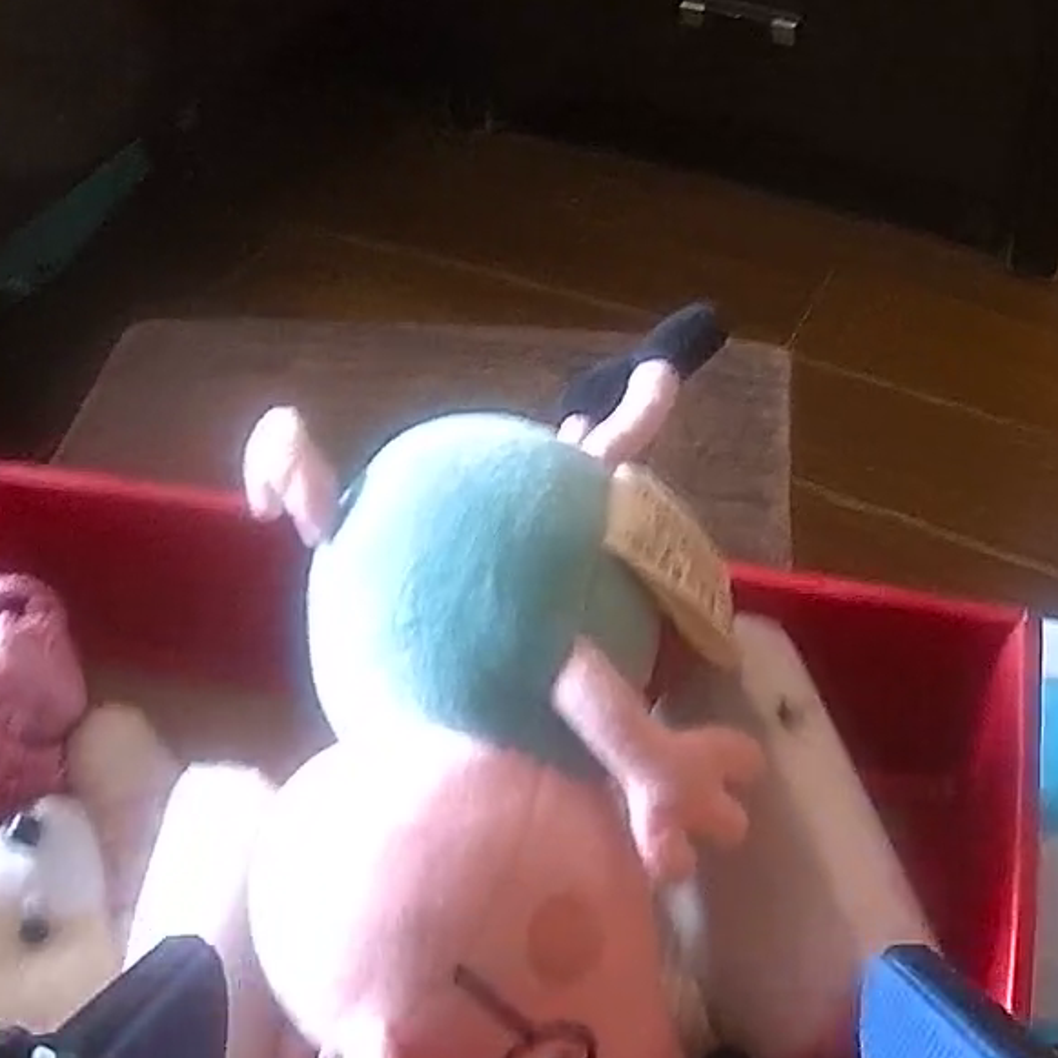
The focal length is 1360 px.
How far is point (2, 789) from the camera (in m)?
0.293
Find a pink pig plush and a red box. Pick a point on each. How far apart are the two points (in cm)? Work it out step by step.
Pink pig plush: at (454, 927), depth ≈ 23.4 cm
Red box: at (170, 581), depth ≈ 35.4 cm
Offset across the image ≈ 10.8 cm
Depth offset = 35.4 - 23.4 = 12.0 cm
Distance = √(offset across the image² + depth offset²) = √(10.8² + 12.0²) = 16.1 cm
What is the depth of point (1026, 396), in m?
0.861
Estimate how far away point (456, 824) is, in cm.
24.1
